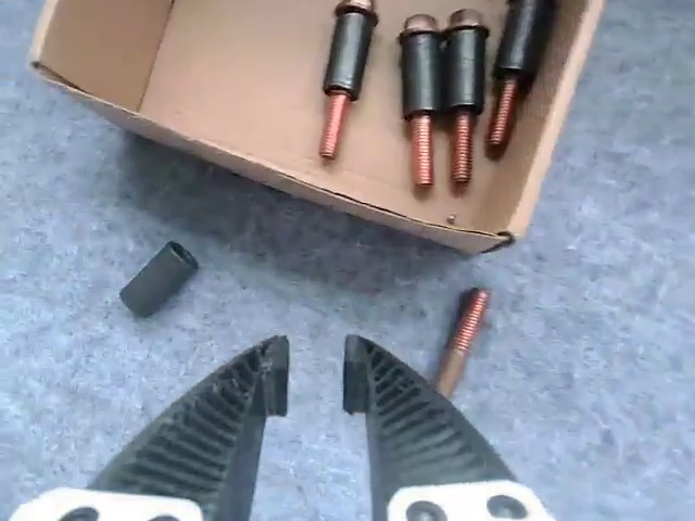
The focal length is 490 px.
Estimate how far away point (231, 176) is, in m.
0.244
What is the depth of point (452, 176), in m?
0.224
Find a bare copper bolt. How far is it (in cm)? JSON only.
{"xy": [466, 330], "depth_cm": 21.5}
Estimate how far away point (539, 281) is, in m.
0.219
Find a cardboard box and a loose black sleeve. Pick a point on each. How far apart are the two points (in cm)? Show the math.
Cardboard box: at (109, 48), depth ≈ 21.7 cm
Loose black sleeve: at (159, 278), depth ≈ 23.0 cm
Difference across the image ≈ 10.3 cm
Depth difference = 23.0 - 21.7 = 1.3 cm
Total distance = √(difference across the image² + depth difference²) = √(10.3² + 1.3²) = 10.4 cm
